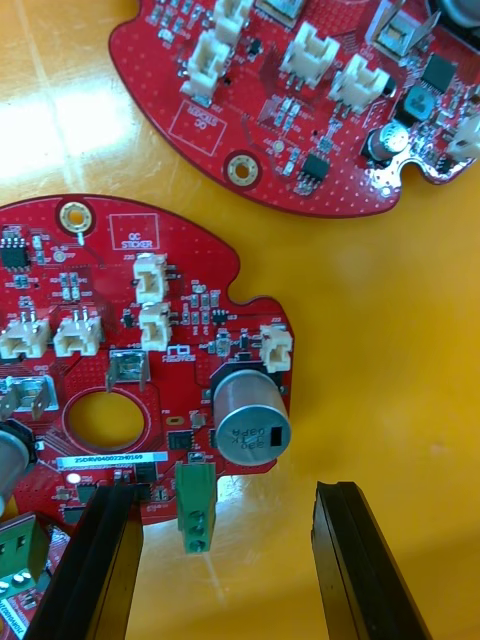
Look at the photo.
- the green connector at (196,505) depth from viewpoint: 0.097 meters
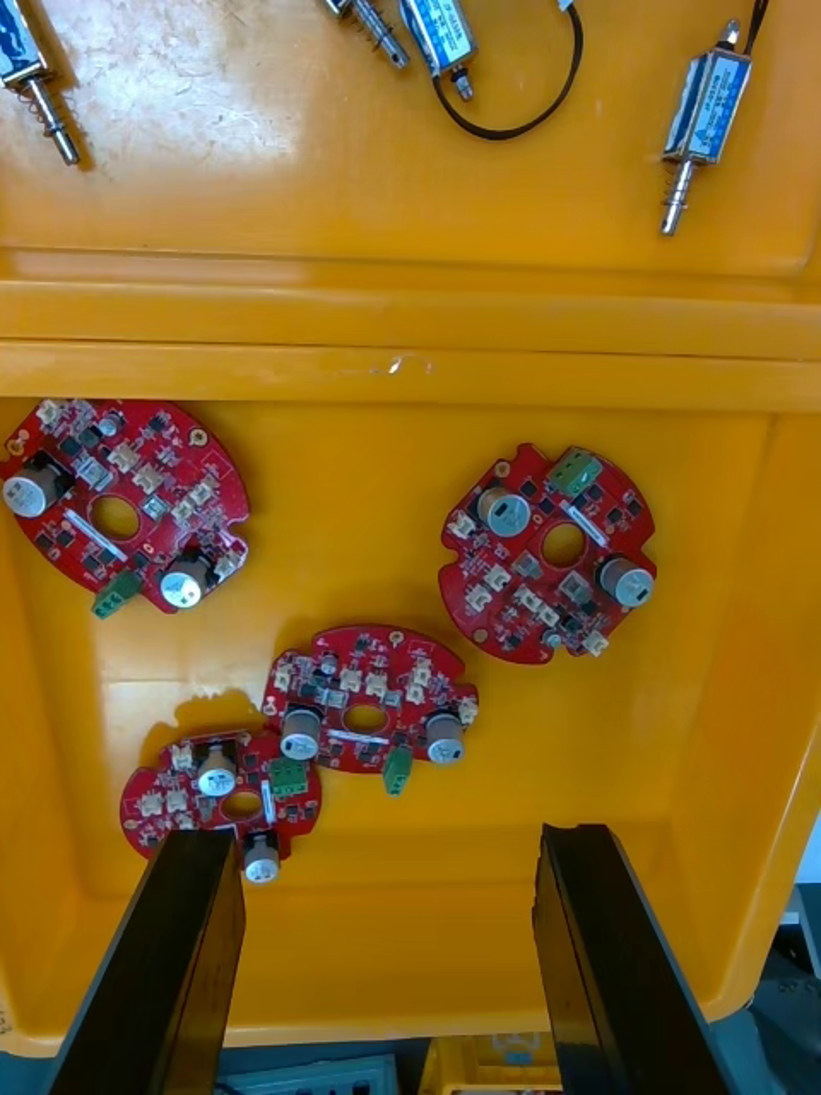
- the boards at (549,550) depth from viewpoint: 0.276 meters
